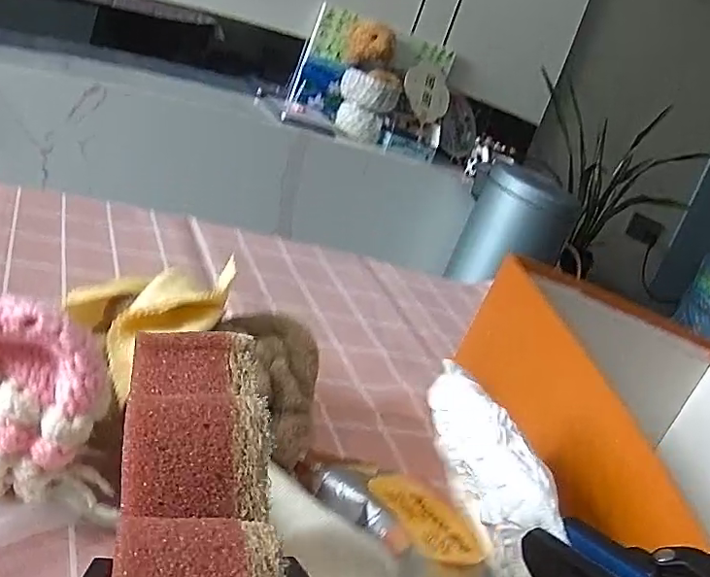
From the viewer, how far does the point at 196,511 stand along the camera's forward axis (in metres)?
0.133

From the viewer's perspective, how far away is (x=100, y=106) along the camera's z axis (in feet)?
4.802

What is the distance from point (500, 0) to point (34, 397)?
193.0 cm

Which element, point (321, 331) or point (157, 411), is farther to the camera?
point (321, 331)

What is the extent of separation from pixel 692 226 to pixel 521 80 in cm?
96.8

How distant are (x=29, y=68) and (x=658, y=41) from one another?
185.0cm

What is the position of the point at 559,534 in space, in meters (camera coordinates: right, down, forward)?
(0.072, 0.079, 0.229)

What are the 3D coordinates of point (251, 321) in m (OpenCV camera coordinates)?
(-0.055, 0.017, 0.382)

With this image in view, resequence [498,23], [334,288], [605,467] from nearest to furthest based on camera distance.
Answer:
[605,467], [334,288], [498,23]

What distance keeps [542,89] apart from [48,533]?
2054 mm

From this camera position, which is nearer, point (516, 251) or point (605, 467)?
point (605, 467)

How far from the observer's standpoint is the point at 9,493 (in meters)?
0.272

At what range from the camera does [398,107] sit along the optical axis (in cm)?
183.9

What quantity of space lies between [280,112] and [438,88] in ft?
1.488

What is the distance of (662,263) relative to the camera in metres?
2.553

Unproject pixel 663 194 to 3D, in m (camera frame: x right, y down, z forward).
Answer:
(1.104, -0.359, 2.414)

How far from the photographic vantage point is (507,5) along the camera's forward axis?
75.22 inches

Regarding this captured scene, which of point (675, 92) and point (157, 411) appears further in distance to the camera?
point (675, 92)

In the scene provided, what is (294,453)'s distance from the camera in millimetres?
323

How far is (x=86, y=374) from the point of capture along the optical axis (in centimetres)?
25.1

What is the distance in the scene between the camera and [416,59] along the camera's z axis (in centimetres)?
186.8

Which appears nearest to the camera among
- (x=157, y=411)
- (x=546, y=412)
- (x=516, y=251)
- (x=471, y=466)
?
(x=157, y=411)

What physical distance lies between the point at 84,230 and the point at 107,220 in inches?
1.29
